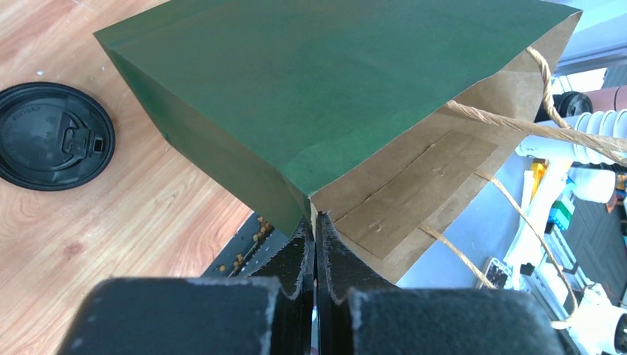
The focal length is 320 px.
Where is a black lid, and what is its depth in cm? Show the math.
Pixel: (58, 136)
Opposite edges: (57, 83), (57, 190)
Span in pixels = 190 - 83 = 107 px
Real span: about 9.2 cm
Depth = focal length * real span / span in pixels = 320 * 9.2 / 107 = 27.5 cm
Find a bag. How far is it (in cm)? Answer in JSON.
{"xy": [294, 90], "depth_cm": 13.6}
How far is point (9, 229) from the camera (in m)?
0.28
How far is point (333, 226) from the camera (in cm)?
12.2
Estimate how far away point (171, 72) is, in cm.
16.3
